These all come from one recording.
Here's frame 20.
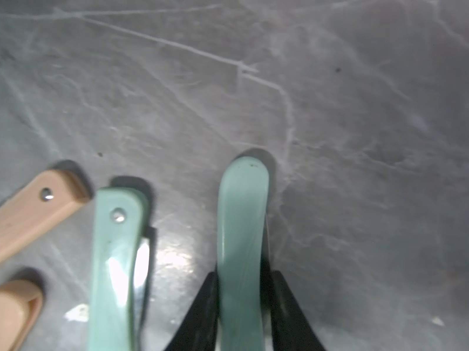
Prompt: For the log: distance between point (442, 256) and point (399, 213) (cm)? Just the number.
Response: 2.8

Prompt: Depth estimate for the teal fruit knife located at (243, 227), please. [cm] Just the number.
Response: 8.0

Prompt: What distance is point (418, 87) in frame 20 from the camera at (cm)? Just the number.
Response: 8.3

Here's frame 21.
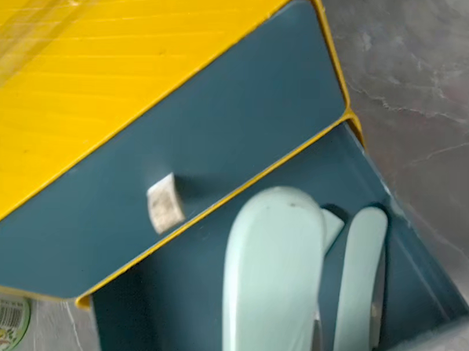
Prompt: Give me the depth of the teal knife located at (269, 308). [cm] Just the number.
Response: 8.1

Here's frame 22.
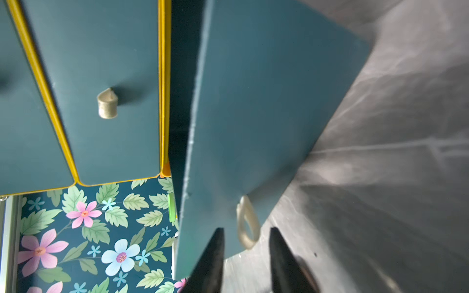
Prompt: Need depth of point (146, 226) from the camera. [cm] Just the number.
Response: 51.7

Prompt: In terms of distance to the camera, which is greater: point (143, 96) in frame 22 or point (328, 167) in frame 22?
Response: point (143, 96) in frame 22

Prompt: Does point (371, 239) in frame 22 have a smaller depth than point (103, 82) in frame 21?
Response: yes

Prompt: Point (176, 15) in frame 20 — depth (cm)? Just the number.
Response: 8.1

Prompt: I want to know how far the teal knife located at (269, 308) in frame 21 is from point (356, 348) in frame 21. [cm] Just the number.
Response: 15.8

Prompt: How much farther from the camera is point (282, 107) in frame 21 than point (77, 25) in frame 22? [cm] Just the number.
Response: 6.6

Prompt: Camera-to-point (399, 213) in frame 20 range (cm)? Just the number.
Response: 8.6

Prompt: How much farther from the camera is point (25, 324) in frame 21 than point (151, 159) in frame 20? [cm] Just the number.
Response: 36.3

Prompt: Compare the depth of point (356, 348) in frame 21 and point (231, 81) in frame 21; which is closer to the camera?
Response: point (231, 81) in frame 21

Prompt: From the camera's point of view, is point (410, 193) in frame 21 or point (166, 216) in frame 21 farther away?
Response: point (410, 193) in frame 21

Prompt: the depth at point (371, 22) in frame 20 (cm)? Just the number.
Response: 8.1

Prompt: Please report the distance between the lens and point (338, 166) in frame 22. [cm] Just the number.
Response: 8.6

